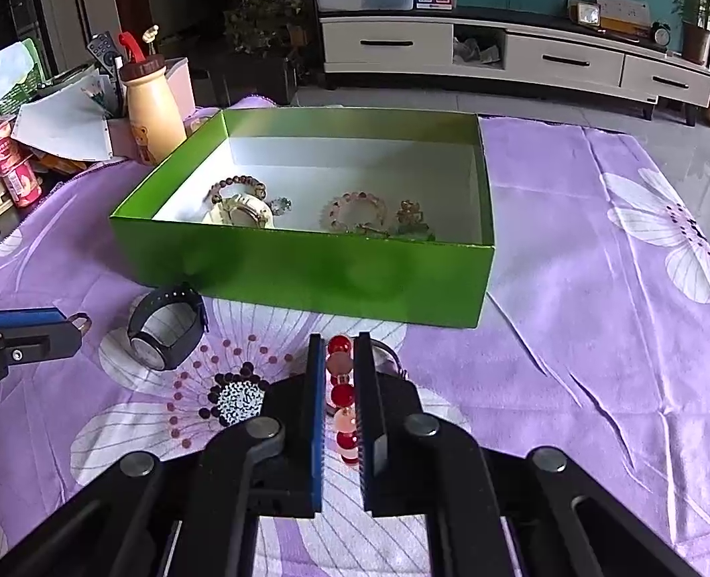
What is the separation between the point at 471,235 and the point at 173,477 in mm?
312

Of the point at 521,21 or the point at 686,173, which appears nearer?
the point at 686,173

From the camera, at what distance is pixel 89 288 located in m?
0.322

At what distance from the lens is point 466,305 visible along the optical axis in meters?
0.262

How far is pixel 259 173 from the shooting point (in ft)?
1.445

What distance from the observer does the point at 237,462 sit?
0.225ft

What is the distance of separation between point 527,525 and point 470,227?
312 millimetres

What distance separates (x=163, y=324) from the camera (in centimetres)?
29.3

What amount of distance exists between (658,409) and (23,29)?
14.698ft

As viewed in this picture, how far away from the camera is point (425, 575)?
6.65 inches

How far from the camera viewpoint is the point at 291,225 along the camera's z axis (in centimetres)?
37.1

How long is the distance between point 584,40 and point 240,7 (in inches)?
66.64

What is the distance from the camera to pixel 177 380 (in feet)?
0.851

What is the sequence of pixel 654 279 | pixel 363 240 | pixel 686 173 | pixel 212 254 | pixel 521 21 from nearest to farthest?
pixel 363 240, pixel 212 254, pixel 654 279, pixel 686 173, pixel 521 21

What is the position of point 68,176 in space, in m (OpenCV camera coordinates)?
(-0.431, -0.156, 0.493)

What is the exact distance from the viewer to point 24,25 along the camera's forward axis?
7.313 ft

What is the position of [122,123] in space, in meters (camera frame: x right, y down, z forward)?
(-0.317, -0.217, 0.464)

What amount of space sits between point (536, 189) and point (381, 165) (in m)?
0.168

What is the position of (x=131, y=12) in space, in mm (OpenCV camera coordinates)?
(-1460, -1749, 1934)

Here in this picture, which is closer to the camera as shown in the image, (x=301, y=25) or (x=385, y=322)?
(x=385, y=322)

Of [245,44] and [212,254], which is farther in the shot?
[245,44]

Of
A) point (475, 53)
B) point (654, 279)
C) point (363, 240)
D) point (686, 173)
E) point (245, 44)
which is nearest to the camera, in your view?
point (363, 240)

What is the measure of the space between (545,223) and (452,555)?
361 millimetres
